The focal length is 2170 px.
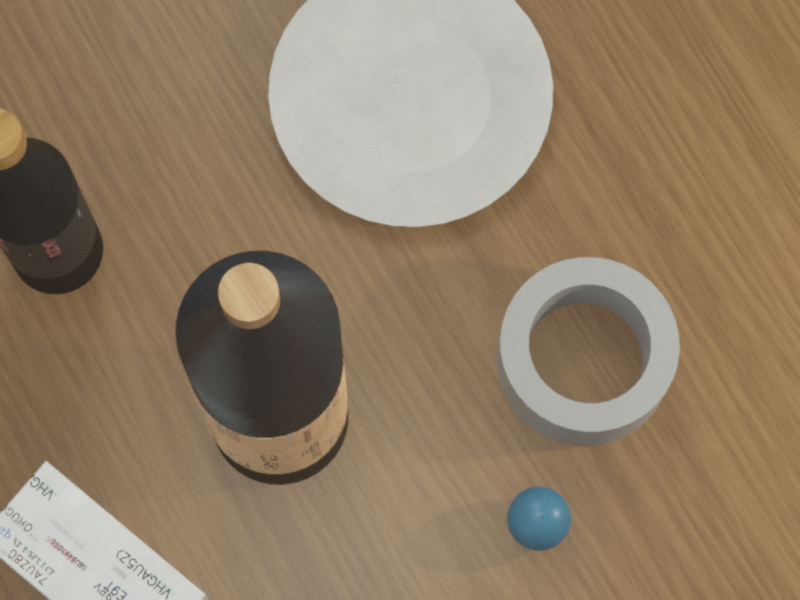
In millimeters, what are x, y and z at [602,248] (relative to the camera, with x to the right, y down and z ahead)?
(132, -33, 1410)

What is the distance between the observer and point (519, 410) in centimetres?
136.6

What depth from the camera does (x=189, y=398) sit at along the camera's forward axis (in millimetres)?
1384

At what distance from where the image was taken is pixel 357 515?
1365 millimetres

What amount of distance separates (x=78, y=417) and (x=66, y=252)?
0.117m

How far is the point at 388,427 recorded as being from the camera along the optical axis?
1.379m

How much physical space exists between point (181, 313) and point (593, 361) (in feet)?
1.115

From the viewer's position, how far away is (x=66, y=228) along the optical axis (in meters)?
1.293

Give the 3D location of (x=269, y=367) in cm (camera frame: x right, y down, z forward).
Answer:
(-6.7, 3.5, 112.1)

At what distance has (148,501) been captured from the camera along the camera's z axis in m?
1.367

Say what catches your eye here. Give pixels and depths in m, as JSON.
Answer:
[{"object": "ball", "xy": [539, 518], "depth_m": 1.325}, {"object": "plate", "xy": [410, 104], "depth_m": 1.430}]

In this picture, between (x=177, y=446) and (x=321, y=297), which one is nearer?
(x=321, y=297)

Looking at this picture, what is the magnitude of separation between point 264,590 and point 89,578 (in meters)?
0.124

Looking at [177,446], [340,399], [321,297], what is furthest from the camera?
[177,446]

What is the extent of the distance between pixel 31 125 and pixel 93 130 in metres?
0.041

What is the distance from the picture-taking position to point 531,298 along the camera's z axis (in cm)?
135.1

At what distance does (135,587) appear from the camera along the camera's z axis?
1.279 metres

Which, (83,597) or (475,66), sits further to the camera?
(475,66)
